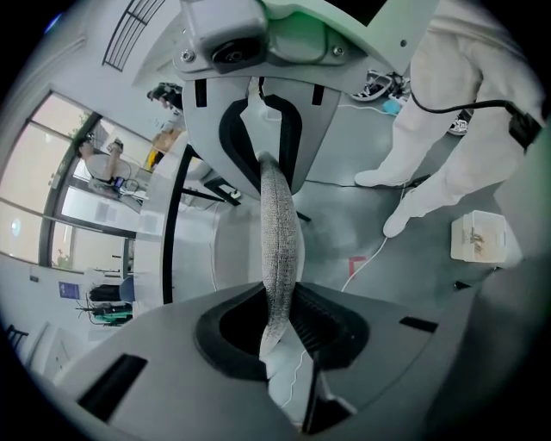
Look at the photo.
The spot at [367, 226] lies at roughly 0.697 m from the camera.
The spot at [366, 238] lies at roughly 0.687 m from the camera.
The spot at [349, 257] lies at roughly 0.708 m from the camera.
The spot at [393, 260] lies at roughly 0.585 m from the camera.
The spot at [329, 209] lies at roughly 0.820 m from the camera.
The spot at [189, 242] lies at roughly 1.497 m from the camera.
